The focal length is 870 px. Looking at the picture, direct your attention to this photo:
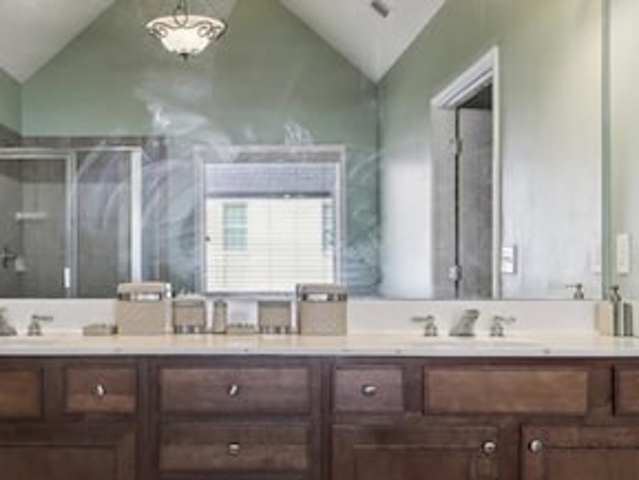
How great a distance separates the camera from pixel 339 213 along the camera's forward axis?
2695 millimetres

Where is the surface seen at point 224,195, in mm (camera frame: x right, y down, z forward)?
(-293, -135, 2661)

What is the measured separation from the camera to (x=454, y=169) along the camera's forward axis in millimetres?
2728

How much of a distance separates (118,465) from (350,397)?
0.59m

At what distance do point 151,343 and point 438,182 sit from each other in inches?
40.7

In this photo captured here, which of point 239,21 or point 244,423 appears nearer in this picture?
point 244,423

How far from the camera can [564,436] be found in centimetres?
219

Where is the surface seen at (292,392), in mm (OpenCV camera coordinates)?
(-67, 375, 2145)

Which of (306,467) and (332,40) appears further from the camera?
(332,40)

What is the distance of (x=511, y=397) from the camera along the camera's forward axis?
7.19ft

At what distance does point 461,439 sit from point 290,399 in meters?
0.43

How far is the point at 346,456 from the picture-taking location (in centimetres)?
215

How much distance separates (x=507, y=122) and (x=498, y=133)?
46 mm

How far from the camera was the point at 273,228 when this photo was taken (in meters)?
2.67

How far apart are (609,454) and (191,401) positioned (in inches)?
40.5

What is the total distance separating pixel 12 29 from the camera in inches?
102

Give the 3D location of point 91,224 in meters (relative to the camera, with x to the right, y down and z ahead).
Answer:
(-0.69, -0.05, 2.60)

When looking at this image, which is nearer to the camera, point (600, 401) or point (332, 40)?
point (600, 401)

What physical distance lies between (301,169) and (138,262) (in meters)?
0.58

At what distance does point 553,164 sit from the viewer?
274 centimetres

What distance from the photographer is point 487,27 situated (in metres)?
2.73
